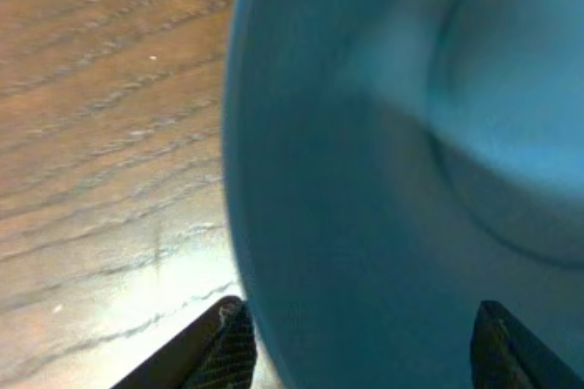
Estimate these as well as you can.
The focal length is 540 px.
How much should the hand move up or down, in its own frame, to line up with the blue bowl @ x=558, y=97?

Shift 2.7 cm up.

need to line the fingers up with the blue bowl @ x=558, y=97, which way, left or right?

Should be right.

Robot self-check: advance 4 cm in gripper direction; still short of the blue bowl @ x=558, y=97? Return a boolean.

true

